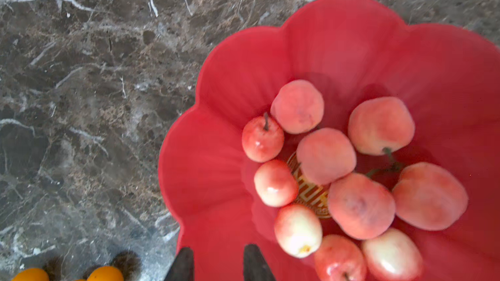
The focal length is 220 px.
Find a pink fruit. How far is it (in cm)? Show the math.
Location: (429, 194)
Edge pixels: (415, 226), (444, 169)
Apparent size = √((444 − 415)² + (226 − 169)²) = 64 px
Real size ≈ 4.1 cm
Distance from the camera = focal length × real size ÷ apparent size = 220 × 4.1 ÷ 64 = 14.1 cm
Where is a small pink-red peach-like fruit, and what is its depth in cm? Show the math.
Location: (297, 224)
Edge pixels: (277, 241), (318, 219)
Apparent size = √((318 − 277)² + (241 − 219)²) = 47 px
Real size ≈ 3.4 cm
Distance from the camera = focal length × real size ÷ apparent size = 220 × 3.4 ÷ 47 = 15.9 cm
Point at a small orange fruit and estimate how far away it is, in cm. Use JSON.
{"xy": [105, 280], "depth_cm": 19.7}
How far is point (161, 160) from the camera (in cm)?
17.5
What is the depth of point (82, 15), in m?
0.282
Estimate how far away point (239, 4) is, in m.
0.242
